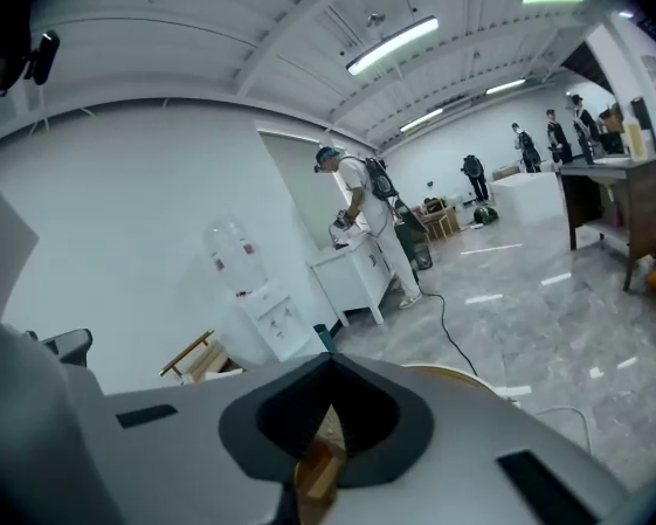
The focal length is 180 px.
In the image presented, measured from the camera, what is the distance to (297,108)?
2.20m

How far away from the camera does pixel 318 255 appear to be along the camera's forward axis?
1.82 m

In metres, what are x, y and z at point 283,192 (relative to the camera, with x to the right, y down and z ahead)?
(-0.472, -0.747, 1.784)

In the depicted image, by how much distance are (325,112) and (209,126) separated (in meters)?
2.24

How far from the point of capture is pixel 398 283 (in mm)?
2179

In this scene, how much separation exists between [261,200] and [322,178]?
153.1 cm

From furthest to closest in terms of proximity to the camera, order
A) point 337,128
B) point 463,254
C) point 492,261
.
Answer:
point 337,128, point 463,254, point 492,261

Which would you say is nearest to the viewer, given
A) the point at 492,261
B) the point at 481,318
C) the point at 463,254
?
the point at 481,318

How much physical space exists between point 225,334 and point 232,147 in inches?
65.32

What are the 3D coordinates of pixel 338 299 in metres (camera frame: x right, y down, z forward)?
(0.106, 0.379, 1.750)

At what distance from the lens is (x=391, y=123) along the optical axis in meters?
3.69

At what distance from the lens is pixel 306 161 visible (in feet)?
8.41

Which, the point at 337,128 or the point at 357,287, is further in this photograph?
the point at 337,128

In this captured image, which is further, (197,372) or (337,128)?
(337,128)

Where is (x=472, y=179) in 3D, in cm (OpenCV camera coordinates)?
(370.6, -217.9, 352.9)

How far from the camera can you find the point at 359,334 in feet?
5.19

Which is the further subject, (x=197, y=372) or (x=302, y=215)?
(x=302, y=215)

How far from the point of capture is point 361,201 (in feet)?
5.05

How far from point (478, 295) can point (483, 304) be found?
5.74 inches

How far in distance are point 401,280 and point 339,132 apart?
11.422ft

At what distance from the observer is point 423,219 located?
3.14 meters

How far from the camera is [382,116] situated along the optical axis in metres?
3.36

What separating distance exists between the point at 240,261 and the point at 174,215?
62.6 cm
